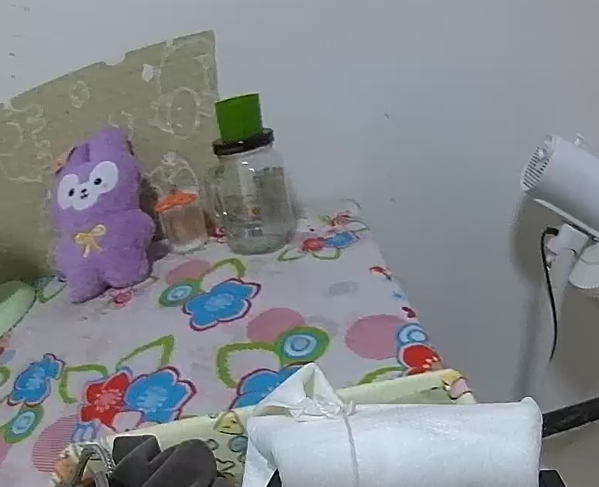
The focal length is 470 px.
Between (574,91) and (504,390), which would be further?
(504,390)

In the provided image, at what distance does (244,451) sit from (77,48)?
2.051 feet

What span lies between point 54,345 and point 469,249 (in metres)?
0.647

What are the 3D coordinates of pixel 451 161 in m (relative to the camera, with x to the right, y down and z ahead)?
(0.228, -0.133, 0.707)

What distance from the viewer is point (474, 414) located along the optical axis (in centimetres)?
10.5

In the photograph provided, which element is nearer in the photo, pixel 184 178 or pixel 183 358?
pixel 183 358

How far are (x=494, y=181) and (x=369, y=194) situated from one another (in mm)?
207

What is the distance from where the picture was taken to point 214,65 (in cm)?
62.7

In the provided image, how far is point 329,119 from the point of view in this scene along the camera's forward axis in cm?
67.1

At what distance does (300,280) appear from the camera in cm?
50.1

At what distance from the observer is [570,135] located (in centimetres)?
69.3

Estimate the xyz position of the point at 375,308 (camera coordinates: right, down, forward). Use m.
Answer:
(0.070, 0.059, 0.429)

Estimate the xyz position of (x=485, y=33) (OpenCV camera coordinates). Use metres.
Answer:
(0.250, -0.329, 0.626)

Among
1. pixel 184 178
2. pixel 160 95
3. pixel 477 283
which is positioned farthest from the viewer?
pixel 477 283

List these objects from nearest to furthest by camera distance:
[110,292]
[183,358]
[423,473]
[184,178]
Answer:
[423,473] < [183,358] < [110,292] < [184,178]

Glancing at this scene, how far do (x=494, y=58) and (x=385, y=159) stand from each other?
0.758 ft

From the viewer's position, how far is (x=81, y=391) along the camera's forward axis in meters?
0.404

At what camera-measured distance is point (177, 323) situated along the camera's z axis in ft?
1.546

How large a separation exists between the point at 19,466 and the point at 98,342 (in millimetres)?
169

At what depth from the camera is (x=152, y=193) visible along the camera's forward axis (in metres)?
0.685

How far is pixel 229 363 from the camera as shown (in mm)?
394

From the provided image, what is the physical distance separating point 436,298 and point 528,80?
40.9cm
